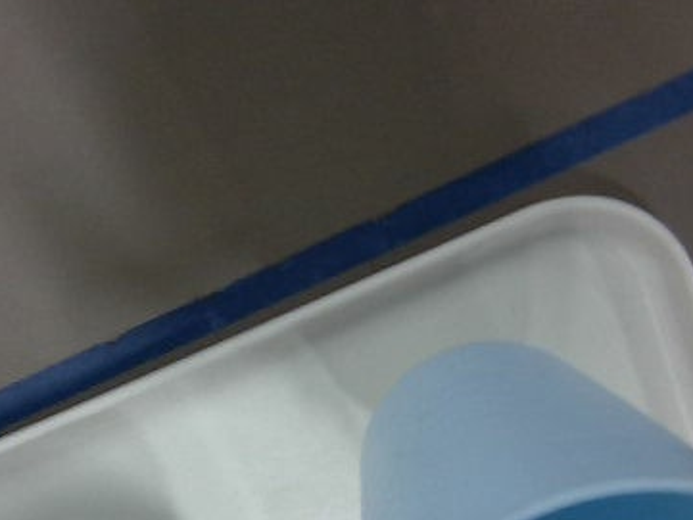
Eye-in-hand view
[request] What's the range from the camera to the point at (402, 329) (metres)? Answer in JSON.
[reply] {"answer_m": 0.237}
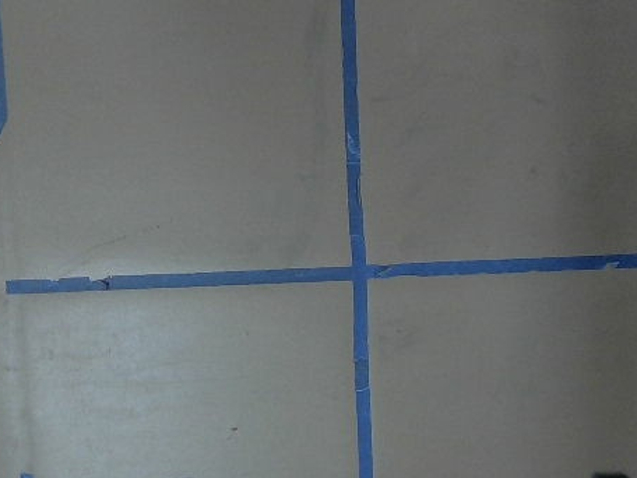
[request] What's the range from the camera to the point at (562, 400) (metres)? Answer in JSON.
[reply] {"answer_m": 0.457}
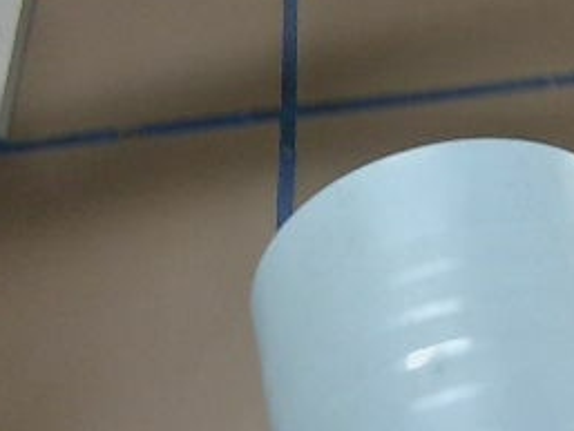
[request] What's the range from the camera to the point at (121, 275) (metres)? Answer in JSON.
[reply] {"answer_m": 0.641}
